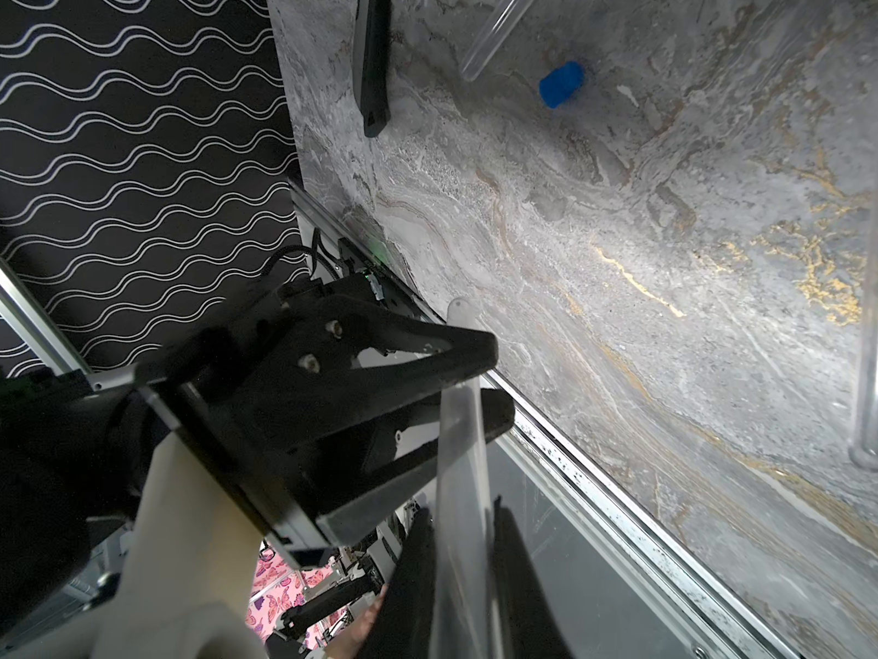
Robot, how far forward along the approach axis is the marble from your fingertips?
Options: 7.6 cm | 14.2 cm
Answer:
14.2 cm
Fingertips: closer than 12 cm to the blue stopper?
Options: No | Yes
Answer:
No
How far off are the gripper fingertips from the bare tube at (474, 62)?
Options: 41.2 cm | 26.3 cm | 64.4 cm
Answer:
26.3 cm
what's the in-plane offset to the marble from the tool tip's line
Options: 9.0 cm to the left, 4.3 cm up | 9.0 cm to the right, 4.3 cm down | 9.0 cm to the left, 4.3 cm down | 9.0 cm to the right, 4.3 cm up
Answer:
9.0 cm to the right, 4.3 cm up
